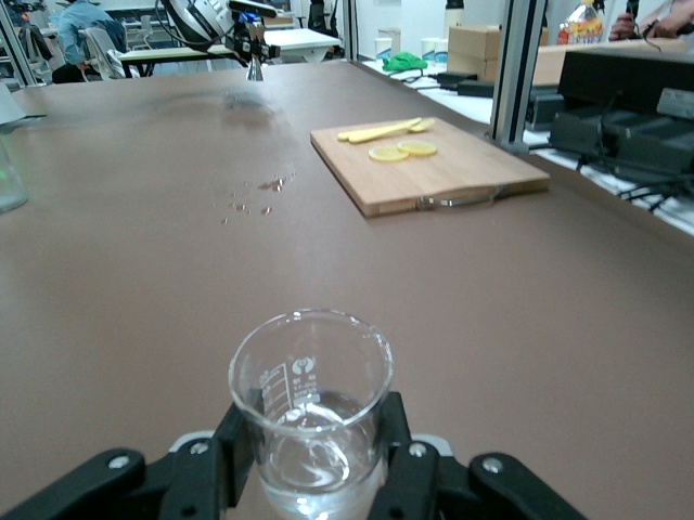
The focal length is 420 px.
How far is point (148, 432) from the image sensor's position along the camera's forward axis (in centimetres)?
24.1

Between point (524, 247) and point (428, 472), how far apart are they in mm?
334

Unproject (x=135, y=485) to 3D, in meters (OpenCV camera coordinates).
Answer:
(-0.054, 0.057, 0.105)

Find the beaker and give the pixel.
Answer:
(311, 405)

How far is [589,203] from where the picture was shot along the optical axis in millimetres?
476

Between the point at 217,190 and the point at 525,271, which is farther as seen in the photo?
the point at 217,190

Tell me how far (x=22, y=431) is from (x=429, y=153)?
0.520 m

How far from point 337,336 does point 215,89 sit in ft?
4.161

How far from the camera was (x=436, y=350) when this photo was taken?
28.8cm

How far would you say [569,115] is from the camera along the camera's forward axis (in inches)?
23.69

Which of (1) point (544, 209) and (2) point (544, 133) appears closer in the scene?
(1) point (544, 209)

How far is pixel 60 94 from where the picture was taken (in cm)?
132.1

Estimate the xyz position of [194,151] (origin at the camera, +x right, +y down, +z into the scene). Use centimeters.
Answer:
(-26.6, -19.0, 71.8)

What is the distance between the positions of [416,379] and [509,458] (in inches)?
6.33

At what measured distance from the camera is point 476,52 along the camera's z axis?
1101mm

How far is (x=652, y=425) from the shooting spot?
0.757 ft

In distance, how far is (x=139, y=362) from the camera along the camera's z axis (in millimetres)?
291

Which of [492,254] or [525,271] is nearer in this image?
[525,271]
